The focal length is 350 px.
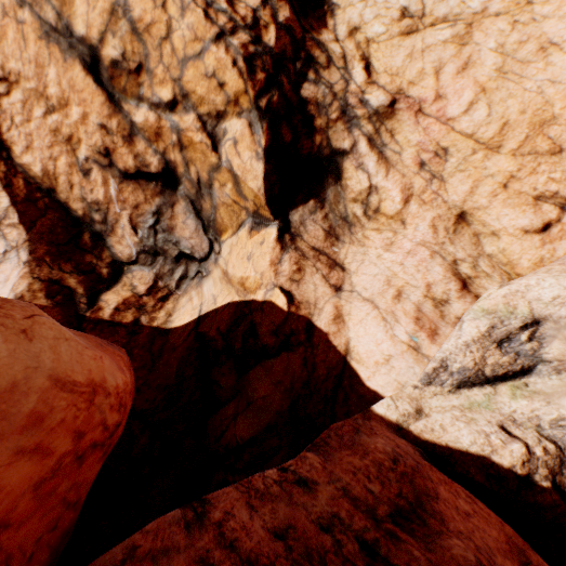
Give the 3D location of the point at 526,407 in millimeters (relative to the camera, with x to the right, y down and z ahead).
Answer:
(4861, 2527, 7142)

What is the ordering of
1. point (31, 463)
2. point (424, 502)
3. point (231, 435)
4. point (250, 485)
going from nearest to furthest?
point (31, 463) < point (424, 502) < point (250, 485) < point (231, 435)

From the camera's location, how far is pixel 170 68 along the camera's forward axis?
11638mm

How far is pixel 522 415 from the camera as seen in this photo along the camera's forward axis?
7.11m

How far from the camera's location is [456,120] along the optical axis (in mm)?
11667

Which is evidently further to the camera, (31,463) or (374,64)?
(374,64)

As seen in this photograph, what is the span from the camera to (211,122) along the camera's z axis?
1186 centimetres

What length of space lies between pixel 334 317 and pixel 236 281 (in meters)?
4.13

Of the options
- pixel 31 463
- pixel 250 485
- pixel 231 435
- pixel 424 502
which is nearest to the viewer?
pixel 31 463

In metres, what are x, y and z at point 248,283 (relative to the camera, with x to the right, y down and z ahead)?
(-1.22, 0.04, 11.84)

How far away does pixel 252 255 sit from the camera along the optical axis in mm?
11791

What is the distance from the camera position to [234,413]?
30.9ft

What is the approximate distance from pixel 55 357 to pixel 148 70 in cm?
1079

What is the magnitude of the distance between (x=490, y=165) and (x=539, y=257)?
3.07m

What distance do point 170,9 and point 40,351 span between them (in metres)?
11.4

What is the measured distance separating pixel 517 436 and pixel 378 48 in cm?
1234

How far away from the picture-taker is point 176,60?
1149cm

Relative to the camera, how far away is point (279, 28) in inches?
454

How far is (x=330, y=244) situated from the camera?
1218 cm

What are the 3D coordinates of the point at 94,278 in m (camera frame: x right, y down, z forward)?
(-7.74, -0.15, 13.73)

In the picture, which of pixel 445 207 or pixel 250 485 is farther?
pixel 445 207

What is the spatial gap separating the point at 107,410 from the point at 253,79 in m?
10.3
